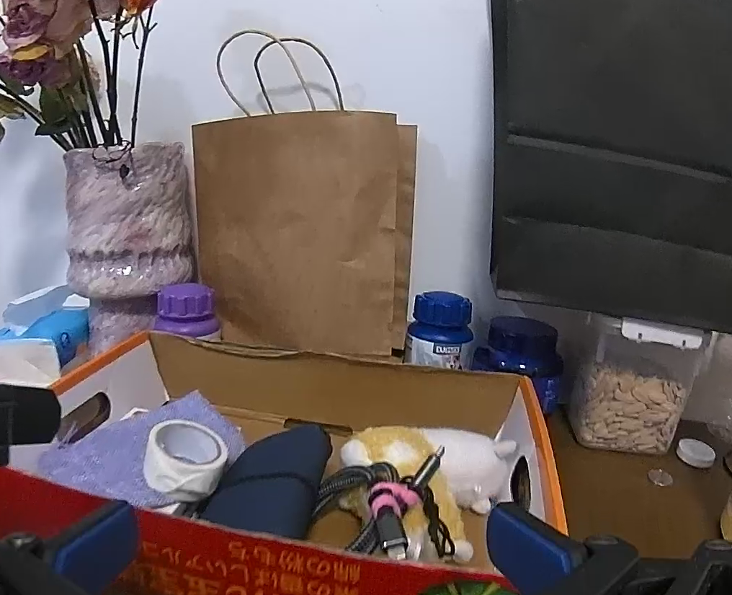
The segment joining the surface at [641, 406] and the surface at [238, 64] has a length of 51 cm.
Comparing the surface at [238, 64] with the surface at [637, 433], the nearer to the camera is the surface at [637, 433].
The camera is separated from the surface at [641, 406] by 41 cm.
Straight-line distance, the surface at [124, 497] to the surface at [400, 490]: 16 cm.
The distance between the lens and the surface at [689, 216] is 37 cm.
